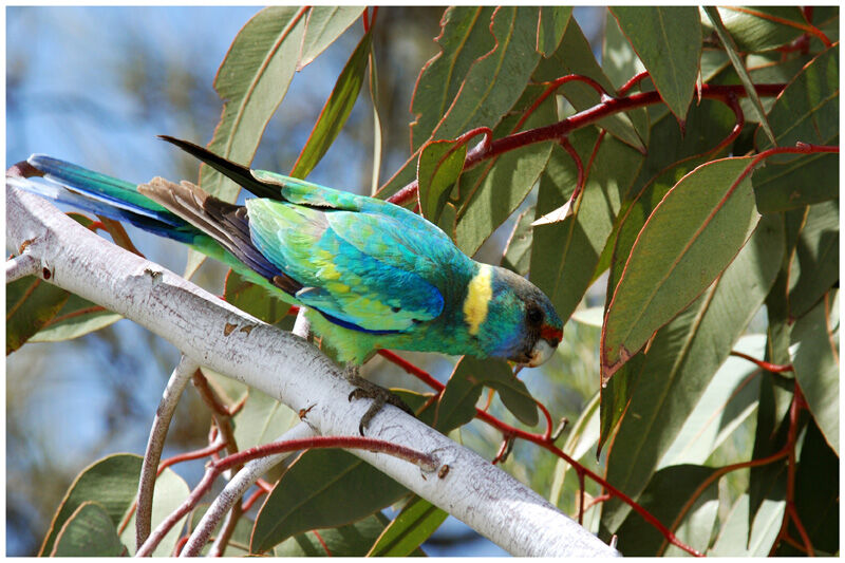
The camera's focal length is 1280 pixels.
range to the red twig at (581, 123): 73.1 centimeters.
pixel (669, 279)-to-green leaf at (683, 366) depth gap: 11.1 centimeters.
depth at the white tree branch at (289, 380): 61.7 centimeters.
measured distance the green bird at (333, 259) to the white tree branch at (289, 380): 10.7 centimeters.
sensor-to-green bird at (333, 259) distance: 70.5 centimeters.
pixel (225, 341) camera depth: 62.6 centimeters.
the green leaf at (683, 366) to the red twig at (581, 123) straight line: 15.9 centimeters.
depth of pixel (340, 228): 71.3 centimeters.
